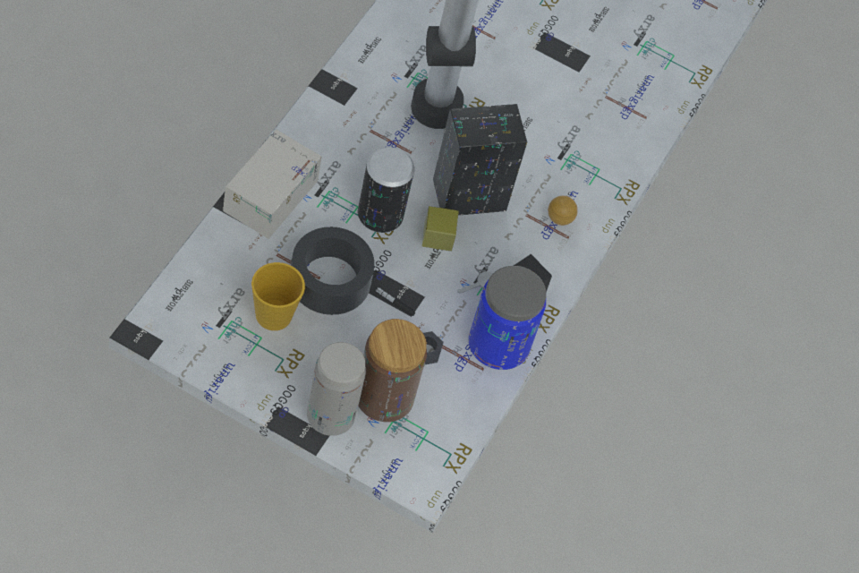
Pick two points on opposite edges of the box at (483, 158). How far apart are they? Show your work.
Physical span ≈ 11.3 cm
Opposite edges: (440, 148), (519, 167)
Span in pixels = √((519 - 440)² + (167 - 148)²) = 81 px
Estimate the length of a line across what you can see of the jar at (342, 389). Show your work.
Physical span ≈ 6.1 cm
Opposite edges: (312, 384), (360, 393)
Span in pixels = √((360 - 312)² + (393 - 384)²) = 49 px
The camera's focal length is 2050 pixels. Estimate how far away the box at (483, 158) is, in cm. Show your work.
Depth = focal length · physical span / span in pixels = 2050 · 11.3 / 81 = 286.0 cm
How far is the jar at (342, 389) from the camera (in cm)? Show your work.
Depth = focal length · physical span / span in pixels = 2050 · 6.1 / 49 = 255.2 cm
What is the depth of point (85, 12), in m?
3.873
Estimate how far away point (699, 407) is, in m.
3.598
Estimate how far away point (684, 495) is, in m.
3.500
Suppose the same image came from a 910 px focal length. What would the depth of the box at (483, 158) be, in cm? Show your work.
Depth = focal length · physical span / span in pixels = 910 · 11.3 / 81 = 127.0 cm
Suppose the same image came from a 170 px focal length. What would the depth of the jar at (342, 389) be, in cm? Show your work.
Depth = focal length · physical span / span in pixels = 170 · 6.1 / 49 = 21.2 cm
